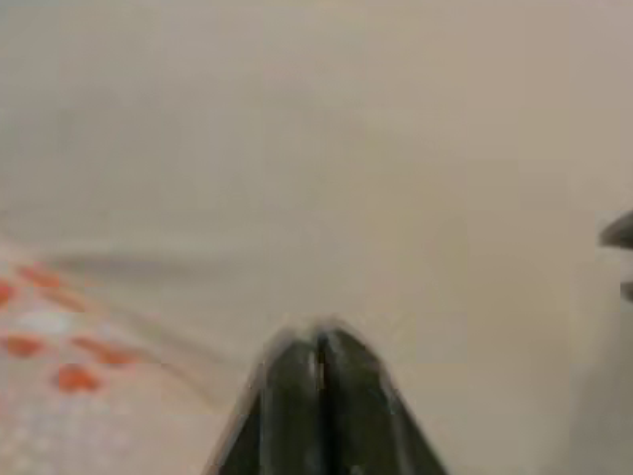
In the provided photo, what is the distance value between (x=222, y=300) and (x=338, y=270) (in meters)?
0.09

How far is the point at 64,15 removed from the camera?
0.85 meters

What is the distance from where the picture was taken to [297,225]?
543 millimetres

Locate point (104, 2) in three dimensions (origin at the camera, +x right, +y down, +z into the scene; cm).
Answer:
(-28.2, -31.1, 86.5)

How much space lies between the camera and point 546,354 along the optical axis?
18.00 inches

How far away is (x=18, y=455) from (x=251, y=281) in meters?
0.25

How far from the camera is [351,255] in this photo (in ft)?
1.70

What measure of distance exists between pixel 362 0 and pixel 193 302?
0.52m

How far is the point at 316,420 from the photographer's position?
0.08 metres

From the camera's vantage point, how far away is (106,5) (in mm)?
862

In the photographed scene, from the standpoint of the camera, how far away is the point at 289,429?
0.07 meters

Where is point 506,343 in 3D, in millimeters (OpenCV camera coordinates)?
(131, 75, 460)

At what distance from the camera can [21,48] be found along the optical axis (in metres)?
0.81

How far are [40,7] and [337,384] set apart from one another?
927mm

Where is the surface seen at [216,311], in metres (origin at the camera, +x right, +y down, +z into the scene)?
(-0.077, 0.056, 0.485)

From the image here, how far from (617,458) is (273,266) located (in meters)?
0.27

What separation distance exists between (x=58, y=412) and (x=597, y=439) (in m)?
0.33

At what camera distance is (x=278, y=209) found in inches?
21.97
